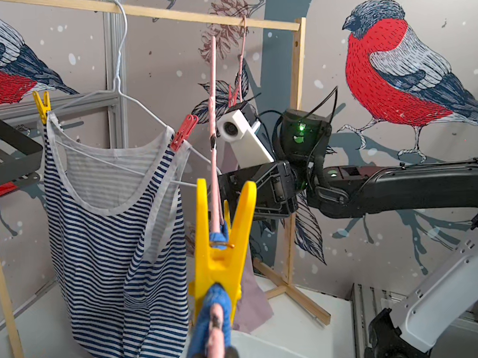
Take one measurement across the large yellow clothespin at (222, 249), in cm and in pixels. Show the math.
True span ~ 1.8 cm
Opposite edges: (195, 247), (247, 251)
Apparent span = sqrt((247 - 195)**2 + (251 - 247)**2) = 52 px
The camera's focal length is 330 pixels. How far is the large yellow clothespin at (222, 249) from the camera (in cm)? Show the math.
Distance from the camera = focal length * true span / apparent span = 330 * 1.8 / 52 = 11.4 cm
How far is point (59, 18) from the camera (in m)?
0.759
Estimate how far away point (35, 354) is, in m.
0.643
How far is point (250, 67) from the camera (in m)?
0.819
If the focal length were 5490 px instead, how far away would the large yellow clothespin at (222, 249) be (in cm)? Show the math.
Distance from the camera = focal length * true span / apparent span = 5490 * 1.8 / 52 = 190.0 cm
